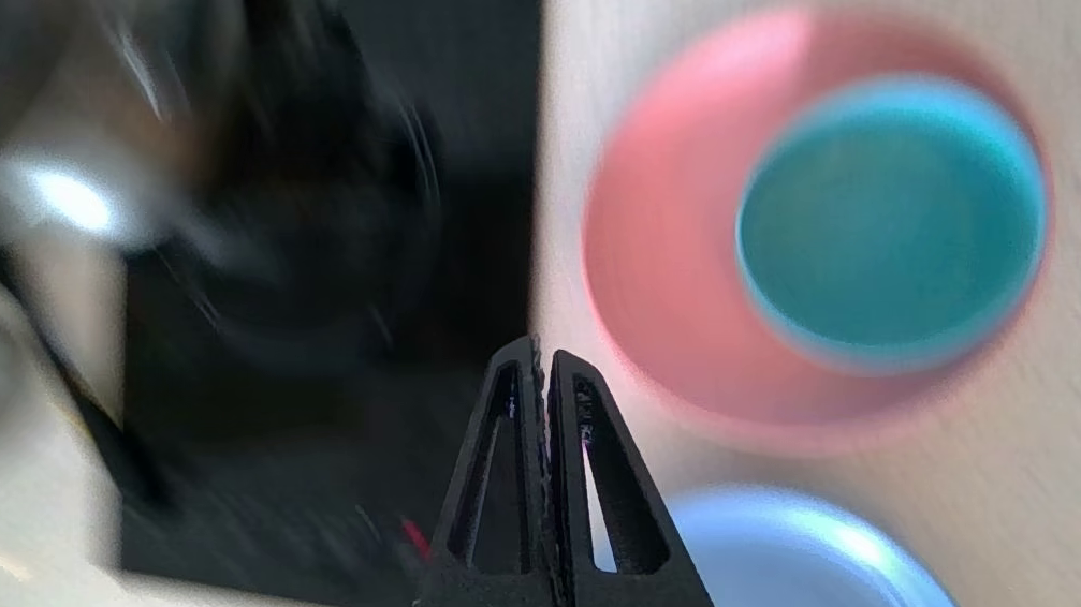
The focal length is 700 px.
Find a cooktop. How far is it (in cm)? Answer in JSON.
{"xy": [317, 334], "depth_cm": 43.8}
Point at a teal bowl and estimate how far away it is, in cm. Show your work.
Location: (893, 207)
Endpoints: (891, 76), (891, 372)
Size in pixels = 372 - 76 = 296 px
Actual size ~ 14.1 cm
Depth = focal length * actual size / size in pixels = 700 * 14.1 / 296 = 33.3 cm
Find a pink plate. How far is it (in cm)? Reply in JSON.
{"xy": [774, 403], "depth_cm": 33.7}
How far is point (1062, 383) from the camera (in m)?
0.313
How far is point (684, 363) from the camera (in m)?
0.349
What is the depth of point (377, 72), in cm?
43.5
